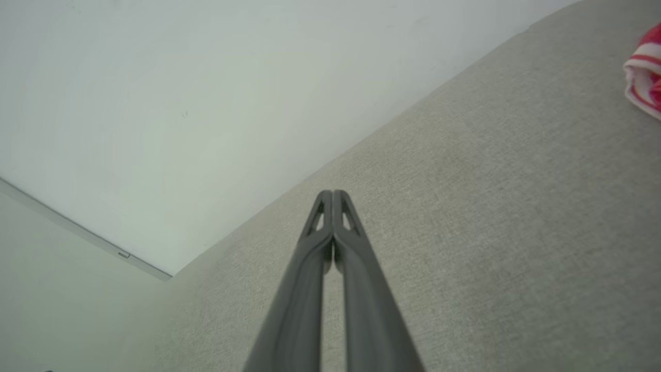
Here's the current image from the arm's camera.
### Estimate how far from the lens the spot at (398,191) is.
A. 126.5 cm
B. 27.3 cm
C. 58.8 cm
B.

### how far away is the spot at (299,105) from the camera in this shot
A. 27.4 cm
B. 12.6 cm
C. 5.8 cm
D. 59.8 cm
D.

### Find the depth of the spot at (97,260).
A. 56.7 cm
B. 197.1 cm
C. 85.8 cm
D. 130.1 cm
C.

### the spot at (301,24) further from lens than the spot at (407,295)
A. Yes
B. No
A.

